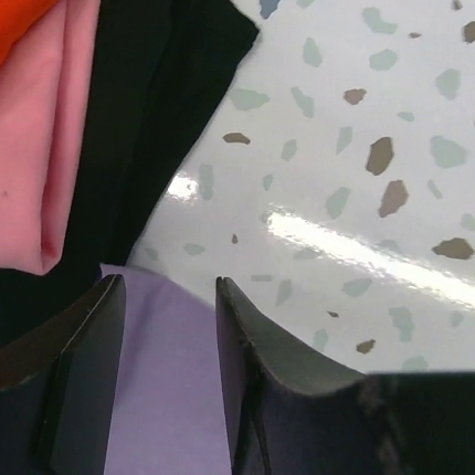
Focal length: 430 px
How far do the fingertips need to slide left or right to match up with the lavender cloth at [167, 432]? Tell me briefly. That's 0.6 cm left.
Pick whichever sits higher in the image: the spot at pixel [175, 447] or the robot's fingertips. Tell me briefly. The robot's fingertips are higher in the image.
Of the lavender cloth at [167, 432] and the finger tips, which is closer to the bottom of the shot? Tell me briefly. The lavender cloth at [167, 432] is nearer the bottom of the shot than the finger tips.
